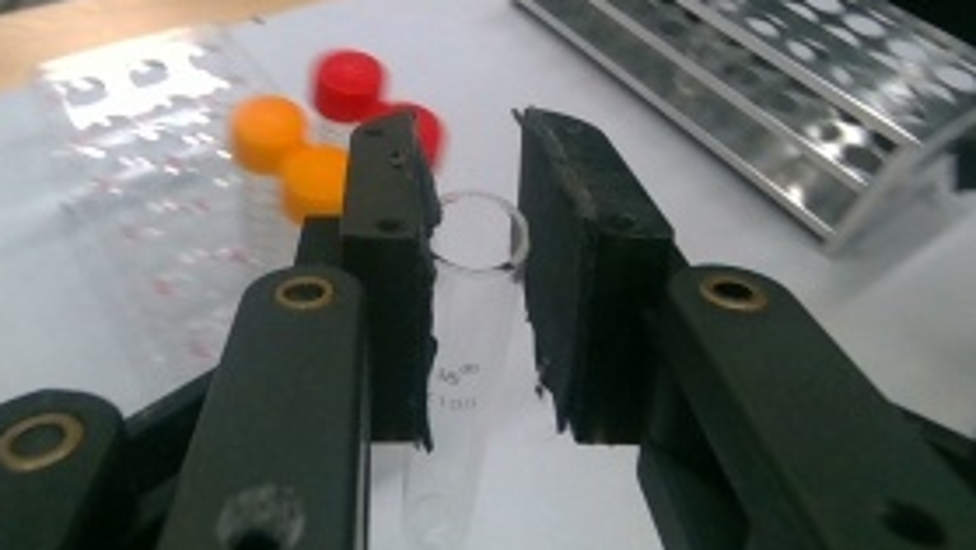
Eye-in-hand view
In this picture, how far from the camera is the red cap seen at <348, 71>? 20.9 cm
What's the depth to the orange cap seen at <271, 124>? 19.7 cm
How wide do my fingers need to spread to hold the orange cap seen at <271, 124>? 1.8 cm
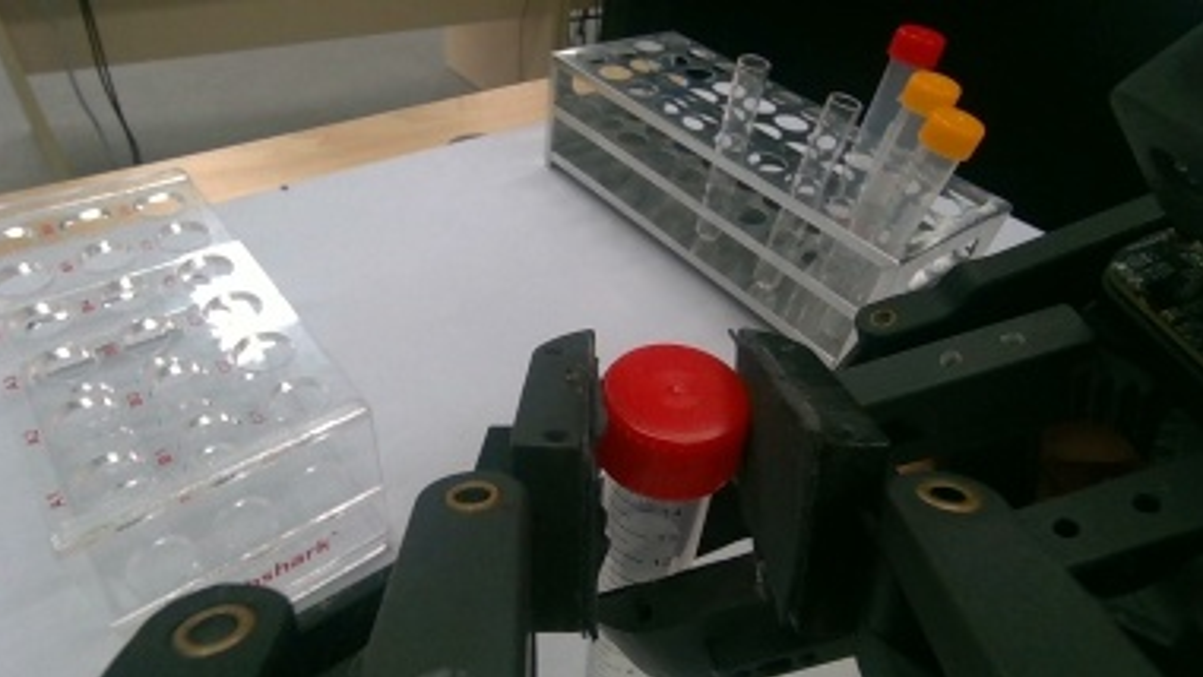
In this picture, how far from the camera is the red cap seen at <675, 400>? 9.9 cm
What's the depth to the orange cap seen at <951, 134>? 25.4 cm
